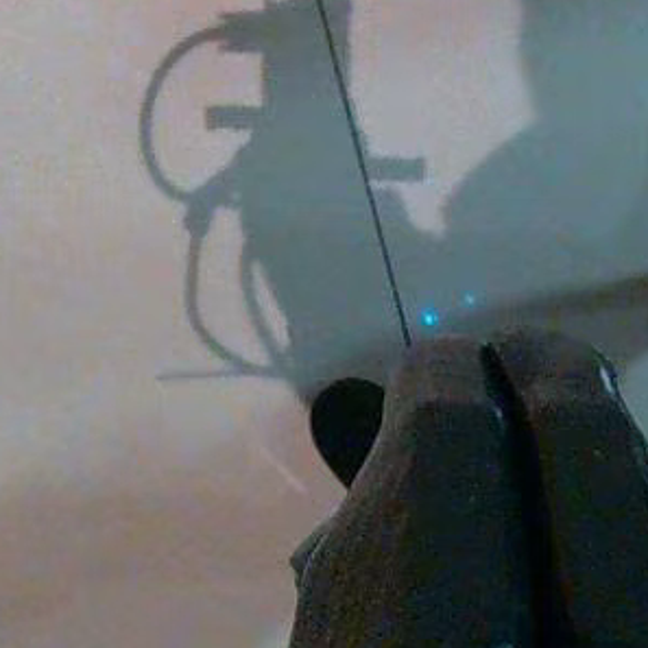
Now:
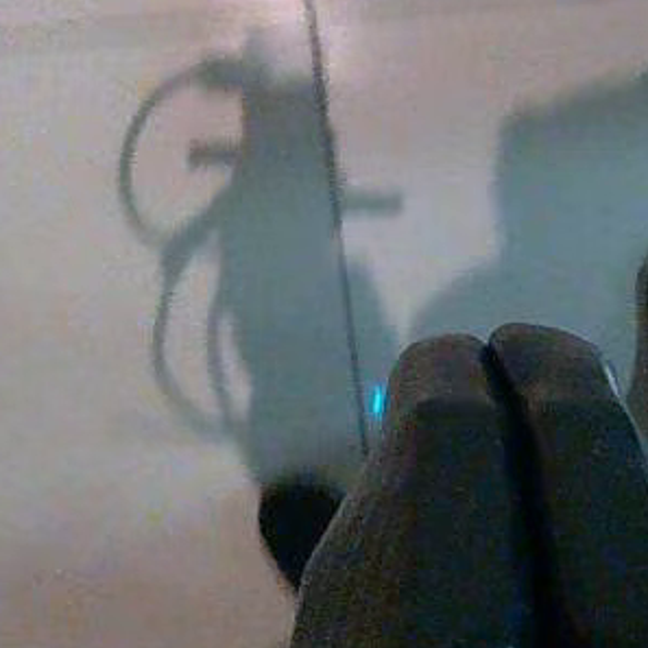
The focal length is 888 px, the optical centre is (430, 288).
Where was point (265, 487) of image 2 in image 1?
[313, 401]
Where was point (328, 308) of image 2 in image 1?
[353, 209]
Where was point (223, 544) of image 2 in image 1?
[281, 459]
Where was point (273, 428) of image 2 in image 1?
[315, 338]
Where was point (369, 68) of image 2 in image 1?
out of view
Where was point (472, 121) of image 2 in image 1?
out of view
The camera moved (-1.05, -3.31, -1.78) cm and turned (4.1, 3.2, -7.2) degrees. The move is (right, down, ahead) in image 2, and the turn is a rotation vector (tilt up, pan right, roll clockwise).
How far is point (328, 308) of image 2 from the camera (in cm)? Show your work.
In image 1: (353, 209)
Lens distortion: small
Corrected for the turn = (353, 209) rotated by (-4.1, -3.2, 7.2) degrees = (310, 260)
Disparity in y = 260 - 308 = -48 px
Pixels from centre = 260 - 288 = -28 px
Depth = (focal length * move down - pixels from centre * move ahead) / disparity = (888 * (-3.31) - (-28) * (-1.78)) / (-48) = (-2939.28 - 49.84) / (-48) = -2989.12 / (-48) = 62.3 cm
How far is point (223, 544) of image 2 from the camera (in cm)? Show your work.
In image 1: (281, 459)
Lens distortion: small
Corrected for the turn = (281, 459) rotated by (-4.1, -3.2, 7.2) degrees = (202, 504)
Disparity in y = 504 - 544 = -40 px
Pixels from centre = 504 - 288 = 216 px
Depth = (focal length * move down - pixels from centre * move ahead) / disparity = (888 * (-3.31) - 216 * (-1.78)) / (-40) = (-2939.28 - (-384.48)) / (-40) = -2554.8 / (-40) = 63.9 cm
